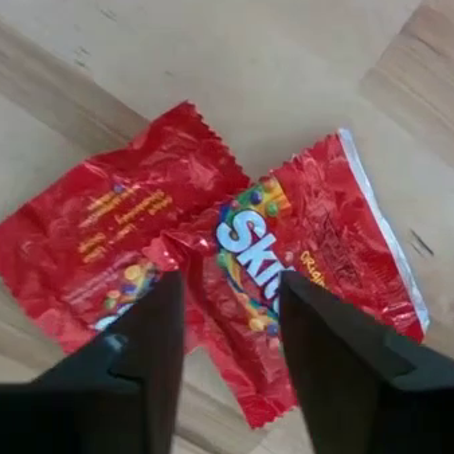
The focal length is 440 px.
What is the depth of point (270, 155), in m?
0.139
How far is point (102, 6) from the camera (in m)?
0.125
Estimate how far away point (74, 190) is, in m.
0.136
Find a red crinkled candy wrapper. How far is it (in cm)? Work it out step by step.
Pixel: (302, 223)
Opposite edges: (195, 335), (390, 229)
Apparent size = sqrt((390 - 195)**2 + (335 - 229)**2) = 222 px
Physical size ~ 7.4 cm
Distance = focal length * physical size / apparent size = 440 * 7.4 / 222 = 14.7 cm
